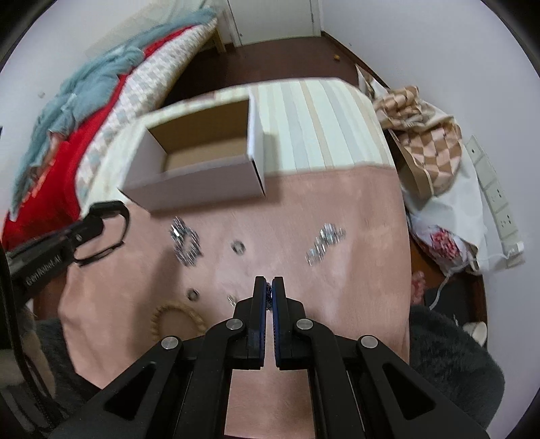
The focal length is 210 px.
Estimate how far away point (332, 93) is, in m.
0.306
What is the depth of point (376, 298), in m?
0.186
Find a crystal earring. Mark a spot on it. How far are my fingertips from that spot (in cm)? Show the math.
Where the fingertips would meet: at (270, 286), depth ≈ 12.9 cm
Crystal earring: at (324, 243), depth ≈ 21.8 cm
Ahead = object depth − fingertip depth = 21.8 − 12.9 = 8.9 cm
Right of the fingertips ≈ 5.9 cm
Down from the fingertips ≈ -2.1 cm
Distance = √(ahead² + right² + down²) = √(8.9² + 5.9² + (-2.1)²) = 10.9 cm
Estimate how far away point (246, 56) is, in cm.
139.8
